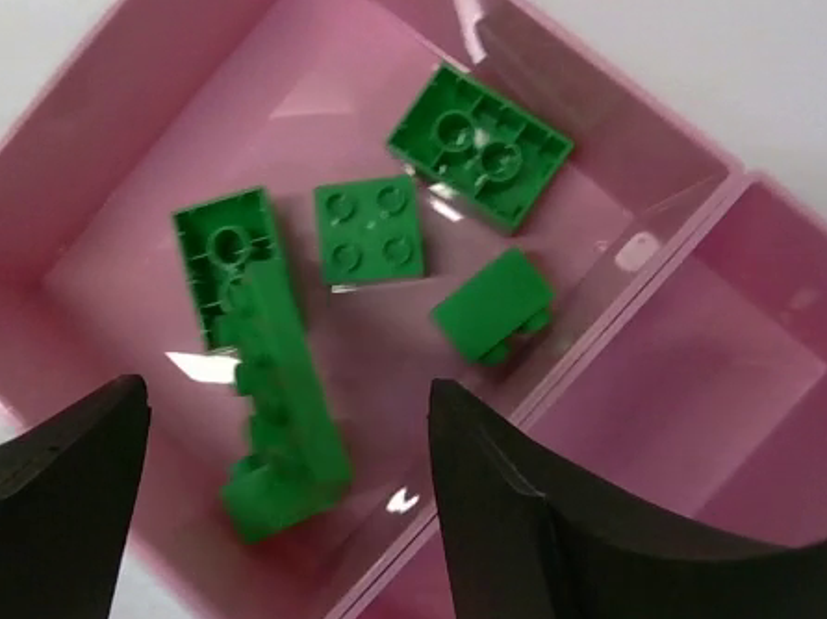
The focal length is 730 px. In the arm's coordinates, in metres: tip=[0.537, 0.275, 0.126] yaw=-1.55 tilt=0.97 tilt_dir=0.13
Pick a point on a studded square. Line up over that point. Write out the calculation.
Studded square: at (371, 230)
Going straight down, the gripper lands at: (343, 386)
Offset right in the picture ≈ 0.012 m
Offset up in the picture ≈ 0.049 m
Picture right, in the arm's axes = (cos(yaw), sin(yaw)) = (cos(-1.55), sin(-1.55)) = (0.021, -1.000)
Picture up, in the arm's axes = (-sin(yaw), cos(yaw)) = (1.000, 0.021)
Move = offset right * picture right + offset up * picture up = 0.012 * (0.021, -1.000) + 0.049 * (1.000, 0.021) = (0.049, -0.011) m
New position = tip + move = (0.537, 0.275) + (0.049, -0.011) = (0.586, 0.264) m
Length of the move = sqrt(0.049^2 + (-0.011)^2) = 0.050 m
Already lined up (within 0.02 m)? 0.050 >= 0.02, so no
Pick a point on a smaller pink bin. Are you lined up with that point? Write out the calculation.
Smaller pink bin: at (737, 375)
Going straight down, the gripper lands at: (343, 386)
Offset right in the picture ≈ 0.125 m
Offset up in the picture ≈ 0.004 m
Picture right, in the arm's axes = (cos(yaw), sin(yaw)) = (cos(-1.55), sin(-1.55)) = (0.021, -1.000)
Picture up, in the arm's axes = (-sin(yaw), cos(yaw)) = (1.000, 0.021)
Move = offset right * picture right + offset up * picture up = 0.125 * (0.021, -1.000) + 0.004 * (1.000, 0.021) = (0.007, -0.125) m
New position = tip + move = (0.537, 0.275) + (0.007, -0.125) = (0.544, 0.150) m
Length of the move = sqrt(0.007^2 + (-0.125)^2) = 0.125 m
Lined up (within 0.02 m)? 0.125 >= 0.02, so no
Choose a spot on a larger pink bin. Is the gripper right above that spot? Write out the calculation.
Larger pink bin: at (75, 143)
Going straight down, the gripper lands at: (343, 386)
Offset right in the picture ≈ -0.075 m
Offset up in the picture ≈ 0.073 m
Picture right, in the arm's axes = (cos(yaw), sin(yaw)) = (cos(-1.55), sin(-1.55)) = (0.021, -1.000)
Picture up, in the arm's axes = (-sin(yaw), cos(yaw)) = (1.000, 0.021)
Move = offset right * picture right + offset up * picture up = -0.075 * (0.021, -1.000) + 0.073 * (1.000, 0.021) = (0.071, 0.077) m
New position = tip + move = (0.537, 0.275) + (0.071, 0.077) = (0.608, 0.352) m
Length of the move = sqrt(0.071^2 + 0.077^2) = 0.105 m
Lined up (within 0.02 m)? 0.105 >= 0.02, so no
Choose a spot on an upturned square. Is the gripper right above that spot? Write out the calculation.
Upturned square: at (481, 143)
Going straight down, the gripper lands at: (343, 386)
Offset right in the picture ≈ 0.046 m
Offset up in the picture ≈ 0.076 m
Picture right, in the arm's axes = (cos(yaw), sin(yaw)) = (cos(-1.55), sin(-1.55)) = (0.021, -1.000)
Picture up, in the arm's axes = (-sin(yaw), cos(yaw)) = (1.000, 0.021)
Move = offset right * picture right + offset up * picture up = 0.046 * (0.021, -1.000) + 0.076 * (1.000, 0.021) = (0.077, -0.044) m
New position = tip + move = (0.537, 0.275) + (0.077, -0.044) = (0.614, 0.231) m
Length of the move = sqrt(0.077^2 + (-0.044)^2) = 0.089 m
Lined up (within 0.02 m)? 0.089 >= 0.02, so no
